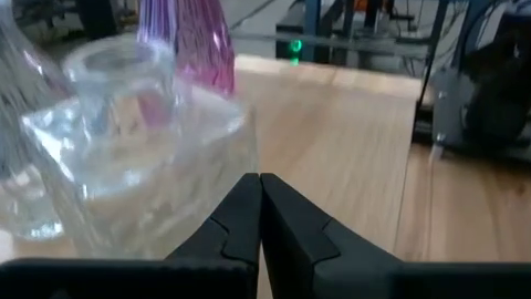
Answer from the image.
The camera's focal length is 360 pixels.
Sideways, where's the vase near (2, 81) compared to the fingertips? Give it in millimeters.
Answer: Just about 92 millimeters left.
